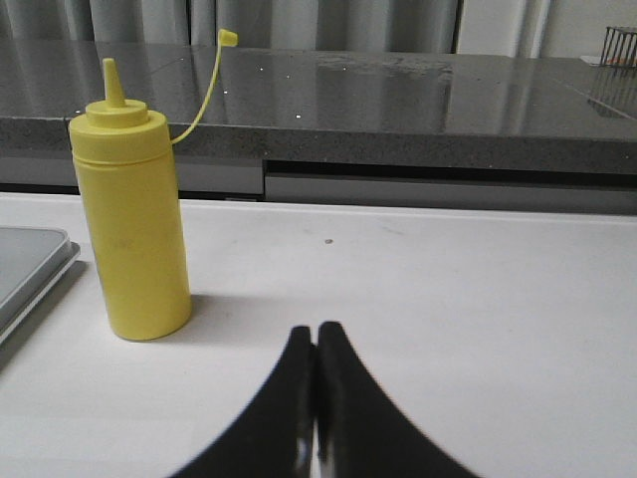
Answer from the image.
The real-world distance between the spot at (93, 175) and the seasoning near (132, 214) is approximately 34 mm.
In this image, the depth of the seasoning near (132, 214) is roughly 322 mm.
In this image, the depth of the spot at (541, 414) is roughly 320 mm.
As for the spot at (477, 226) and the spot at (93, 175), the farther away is the spot at (477, 226).
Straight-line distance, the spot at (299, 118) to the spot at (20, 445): 427 mm.
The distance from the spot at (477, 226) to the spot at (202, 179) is 330 mm.
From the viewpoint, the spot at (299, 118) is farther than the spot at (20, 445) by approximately 301 mm.
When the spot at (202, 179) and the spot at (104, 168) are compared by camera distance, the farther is the spot at (202, 179).
